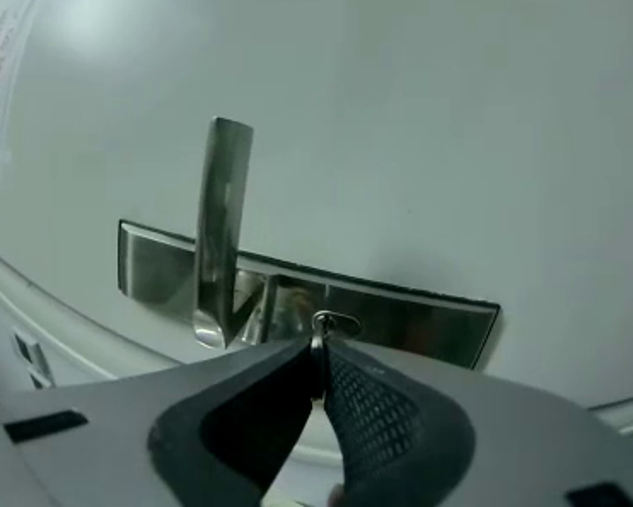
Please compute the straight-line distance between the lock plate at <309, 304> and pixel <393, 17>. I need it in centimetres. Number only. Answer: 21.6
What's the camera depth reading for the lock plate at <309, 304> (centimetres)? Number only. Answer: 18.6
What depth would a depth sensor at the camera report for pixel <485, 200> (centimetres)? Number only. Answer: 16.0
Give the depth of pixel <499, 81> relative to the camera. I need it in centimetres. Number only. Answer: 13.5
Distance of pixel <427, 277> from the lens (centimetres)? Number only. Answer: 18.0
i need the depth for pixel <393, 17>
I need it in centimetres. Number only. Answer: 13.2
